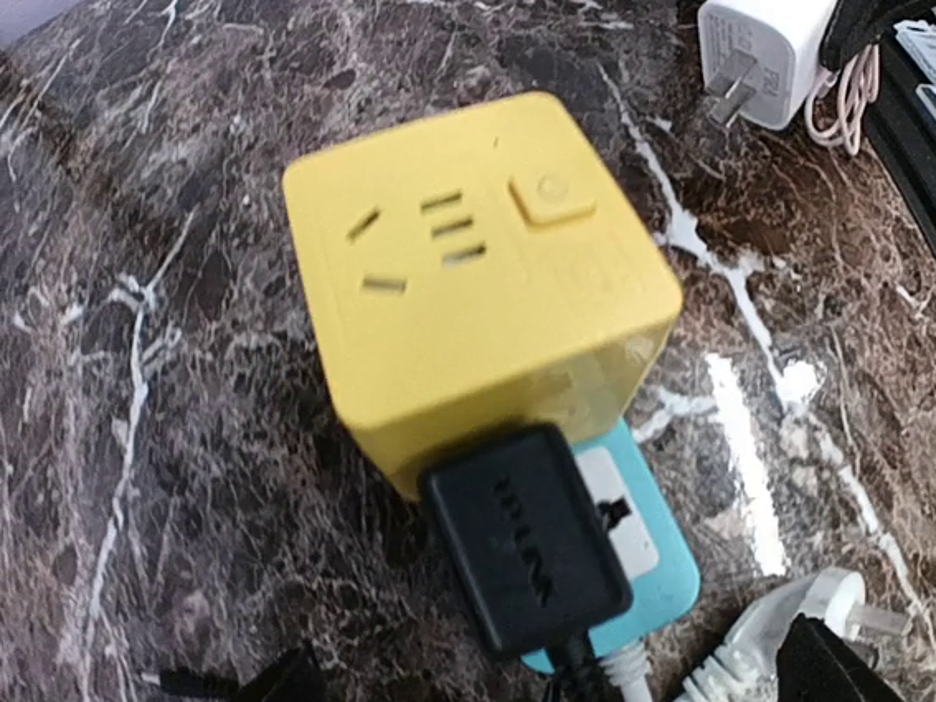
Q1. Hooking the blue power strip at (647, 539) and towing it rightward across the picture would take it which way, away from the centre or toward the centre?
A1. away from the centre

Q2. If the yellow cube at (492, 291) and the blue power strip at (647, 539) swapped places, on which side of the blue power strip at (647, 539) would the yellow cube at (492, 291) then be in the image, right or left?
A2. right

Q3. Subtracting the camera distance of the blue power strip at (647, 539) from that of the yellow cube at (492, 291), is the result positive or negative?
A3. negative

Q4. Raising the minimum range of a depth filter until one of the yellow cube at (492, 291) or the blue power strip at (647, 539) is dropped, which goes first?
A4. the yellow cube

